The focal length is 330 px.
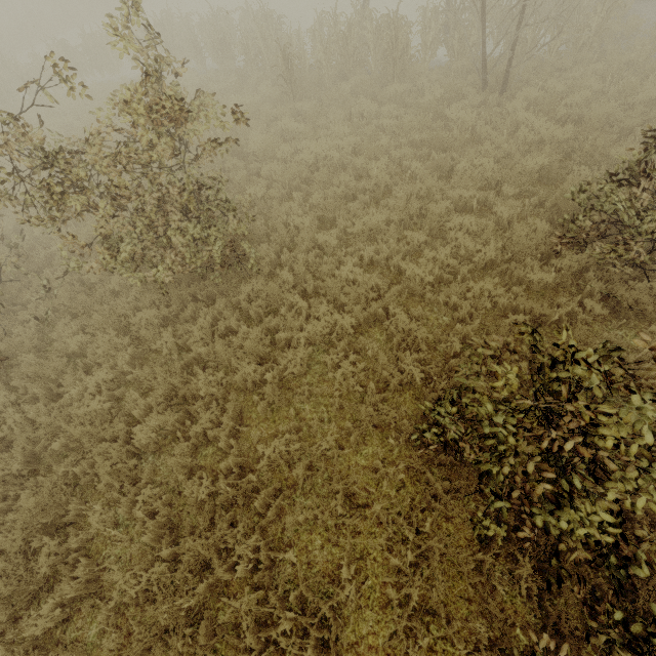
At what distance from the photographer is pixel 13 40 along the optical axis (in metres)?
23.4

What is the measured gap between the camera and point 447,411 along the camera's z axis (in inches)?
156

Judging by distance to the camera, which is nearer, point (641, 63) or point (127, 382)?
point (127, 382)

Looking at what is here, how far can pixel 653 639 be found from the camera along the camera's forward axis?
2.52 meters

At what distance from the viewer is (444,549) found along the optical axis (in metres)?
3.71

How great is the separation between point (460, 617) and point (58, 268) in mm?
10322

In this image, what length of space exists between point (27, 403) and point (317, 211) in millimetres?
6791

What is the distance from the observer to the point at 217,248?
224 inches

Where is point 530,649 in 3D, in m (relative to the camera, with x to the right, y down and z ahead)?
(2.13, 3.38, 3.45)

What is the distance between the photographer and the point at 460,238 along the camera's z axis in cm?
617

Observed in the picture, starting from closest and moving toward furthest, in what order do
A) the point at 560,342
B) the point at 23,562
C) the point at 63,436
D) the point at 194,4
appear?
the point at 560,342 < the point at 23,562 < the point at 63,436 < the point at 194,4

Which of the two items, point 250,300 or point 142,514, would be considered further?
point 250,300

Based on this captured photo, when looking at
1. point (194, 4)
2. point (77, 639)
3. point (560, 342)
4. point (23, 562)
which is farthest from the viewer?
point (194, 4)

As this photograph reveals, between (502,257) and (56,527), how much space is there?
862cm

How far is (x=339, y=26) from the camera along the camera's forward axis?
40.9 ft

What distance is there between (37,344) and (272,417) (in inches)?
212

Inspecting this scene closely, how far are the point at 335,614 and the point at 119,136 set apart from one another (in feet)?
50.6

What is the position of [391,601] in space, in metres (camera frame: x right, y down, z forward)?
(0.74, 3.19, 3.84)

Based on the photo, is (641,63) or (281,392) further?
(641,63)

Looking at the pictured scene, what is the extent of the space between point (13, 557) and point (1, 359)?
3.47 meters

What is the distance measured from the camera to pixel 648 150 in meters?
4.60

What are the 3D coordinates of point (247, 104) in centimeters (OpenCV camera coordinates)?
(-286, -795, 1165)

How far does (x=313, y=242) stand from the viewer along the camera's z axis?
7.34 metres
